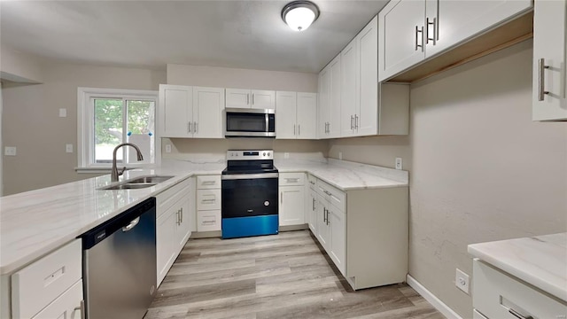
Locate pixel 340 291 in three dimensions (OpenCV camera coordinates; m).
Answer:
(0.48, 1.12, 1.82)

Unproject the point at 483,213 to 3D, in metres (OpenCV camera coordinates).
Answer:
(1.22, 0.33, 1.31)

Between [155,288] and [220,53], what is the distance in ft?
8.54

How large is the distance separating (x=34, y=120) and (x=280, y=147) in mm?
3587

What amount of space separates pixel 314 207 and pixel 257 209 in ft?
2.49

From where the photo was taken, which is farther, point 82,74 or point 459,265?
point 82,74

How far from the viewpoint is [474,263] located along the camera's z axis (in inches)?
29.8

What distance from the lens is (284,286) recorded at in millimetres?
1887

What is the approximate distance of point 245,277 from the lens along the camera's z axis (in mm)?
2010

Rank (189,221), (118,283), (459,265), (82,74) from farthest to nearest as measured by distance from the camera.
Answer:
(82,74) → (189,221) → (459,265) → (118,283)

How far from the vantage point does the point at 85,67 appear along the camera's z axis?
3.19 meters

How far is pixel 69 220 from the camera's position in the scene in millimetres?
970

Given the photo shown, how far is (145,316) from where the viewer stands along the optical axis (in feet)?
5.05

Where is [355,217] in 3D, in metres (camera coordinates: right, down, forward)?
(0.61, 0.49, 1.81)

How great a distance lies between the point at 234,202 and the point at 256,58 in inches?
76.8

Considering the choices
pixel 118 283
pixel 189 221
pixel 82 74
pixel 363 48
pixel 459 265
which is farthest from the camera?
pixel 82 74

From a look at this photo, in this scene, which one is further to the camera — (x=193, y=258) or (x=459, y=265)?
(x=193, y=258)

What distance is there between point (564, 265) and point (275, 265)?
1.99 metres

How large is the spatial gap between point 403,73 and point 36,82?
4.67 metres

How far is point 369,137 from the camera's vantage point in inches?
97.9

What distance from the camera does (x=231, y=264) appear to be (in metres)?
2.23

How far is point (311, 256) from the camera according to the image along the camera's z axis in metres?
2.39
